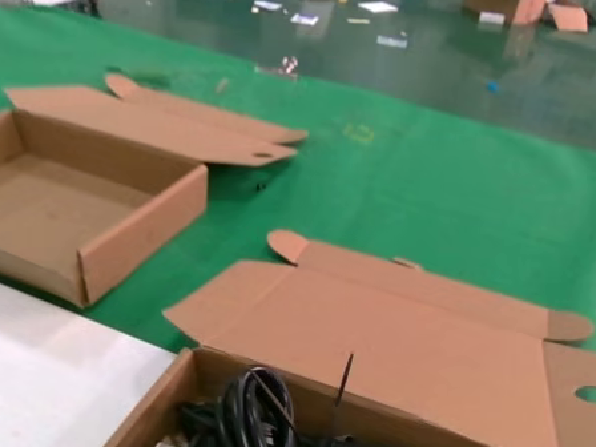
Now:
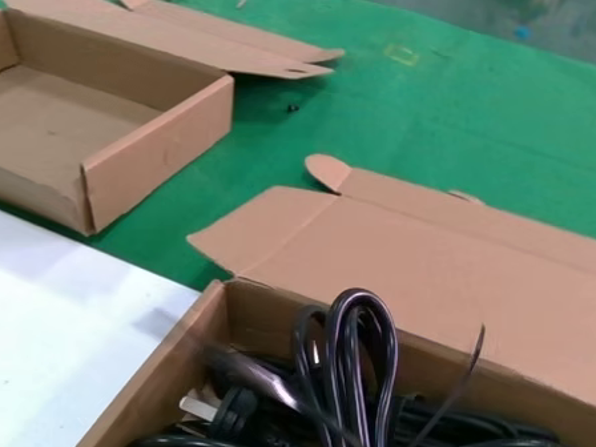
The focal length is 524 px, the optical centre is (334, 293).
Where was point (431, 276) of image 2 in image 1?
[366, 337]
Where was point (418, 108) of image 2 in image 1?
[371, 183]
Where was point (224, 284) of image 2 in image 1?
[192, 351]
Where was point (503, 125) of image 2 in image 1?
[445, 196]
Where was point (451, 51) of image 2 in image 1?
[404, 128]
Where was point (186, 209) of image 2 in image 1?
[166, 282]
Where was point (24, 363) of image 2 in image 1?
[30, 418]
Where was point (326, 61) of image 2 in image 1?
[292, 142]
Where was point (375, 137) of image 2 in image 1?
[331, 211]
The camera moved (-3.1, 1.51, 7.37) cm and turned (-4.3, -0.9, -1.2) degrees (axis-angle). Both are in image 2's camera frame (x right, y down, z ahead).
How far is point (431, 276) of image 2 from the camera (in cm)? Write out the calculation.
Match in image 1: (366, 337)
Lens distortion: small
Without the rotation = (366, 337) rotated by (4.3, 0.9, 1.2) degrees = (374, 298)
Shift in x = 374 − 431 = -57 px
Pixels from centre = 374 − 334 = 40 px
Depth = (focal length × move right − pixels from centre × move ahead) ÷ shift = (524 × (-3.1) − 40 × 7.37) ÷ (-57) = (-1624.4 − 294.8) ÷ (-57) = -1919.2 ÷ (-57) = 33.7 cm
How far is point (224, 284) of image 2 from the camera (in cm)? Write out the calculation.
Match in image 1: (192, 351)
Lens distortion: small
Without the rotation = (192, 351) rotated by (4.3, 0.9, 1.2) degrees = (201, 308)
Shift in y = 308 − 284 = 24 px
Pixels from centre = 308 − 293 = 15 px
Depth = (focal length × move down − pixels from centre × move ahead) ÷ shift = (524 × 1.51 − 15 × 7.37) ÷ 24 = (791.24 − 110.55) ÷ 24 = 680.69 ÷ 24 = 28.4 cm
